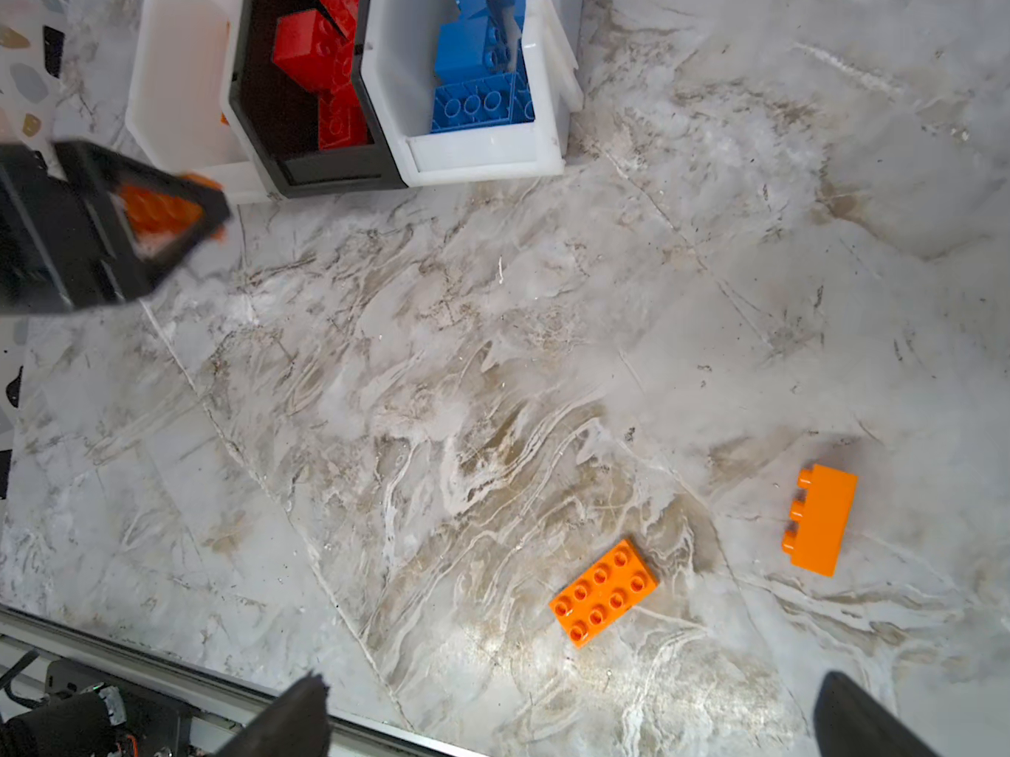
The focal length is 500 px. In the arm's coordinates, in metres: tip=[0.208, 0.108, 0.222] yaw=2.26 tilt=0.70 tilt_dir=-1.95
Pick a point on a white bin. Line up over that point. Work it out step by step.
White bin: pixel (398, 12)
Where the gripper would land: (704, 557)
Gap right in the picture ≈ -0.166 m
Gap up in the picture ≈ 0.318 m
Picture right, in the arm's axes = (cos(yaw), sin(yaw)) = (cos(2.26), sin(2.26)) = (-0.636, 0.772)
Picture up, in the arm's axes = (-sin(yaw), cos(yaw)) = (-0.772, -0.636)
Move = gap right · picture right + gap up · picture up = -0.166 · (-0.636, 0.772) + 0.318 · (-0.772, -0.636) = (-0.140, -0.330) m
Goal = tip + move = (0.208, 0.108) + (-0.140, -0.330) = (0.068, -0.222) m
Length of the move = √((-0.140)² + (-0.330)²) = 0.358 m
Lined up before moving (within 0.02 m)? 0.358 ≥ 0.02, so no
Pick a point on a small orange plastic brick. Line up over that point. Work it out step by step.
Small orange plastic brick: pixel (609, 590)
Where the gripper would land: (704, 557)
Gap right in the picture ≈ -0.054 m
Gap up in the picture ≈ -0.019 m
Picture right, in the arm's axes = (cos(yaw), sin(yaw)) = (cos(2.26), sin(2.26)) = (-0.636, 0.772)
Picture up, in the arm's axes = (-sin(yaw), cos(yaw)) = (-0.772, -0.636)
Move = gap right · picture right + gap up · picture up = -0.054 · (-0.636, 0.772) + (-0.019) · (-0.772, -0.636) = (0.049, -0.030) m
Goal = tip + move = (0.208, 0.108) + (0.049, -0.030) = (0.257, 0.078) m
Length of the move = √(0.049² + (-0.030)²) = 0.057 m
Lined up before moving (within 0.02 m)? 0.057 ≥ 0.02, so no
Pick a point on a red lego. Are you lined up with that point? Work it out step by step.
Red lego: pixel (309, 43)
Where the gripper would land: (704, 557)
Gap right in the picture ≈ -0.253 m
Gap up in the picture ≈ 0.336 m
Picture right, in the arm's axes = (cos(yaw), sin(yaw)) = (cos(2.26), sin(2.26)) = (-0.636, 0.772)
Picture up, in the arm's axes = (-sin(yaw), cos(yaw)) = (-0.772, -0.636)
Move = gap right · picture right + gap up · picture up = -0.253 · (-0.636, 0.772) + 0.336 · (-0.772, -0.636) = (-0.098, -0.409) m
Goal = tip + move = (0.208, 0.108) + (-0.098, -0.409) = (0.110, -0.301) m
Length of the move = √((-0.098)² + (-0.409)²) = 0.421 m
Lined up (within 0.02 m)? 0.421 ≥ 0.02, so no
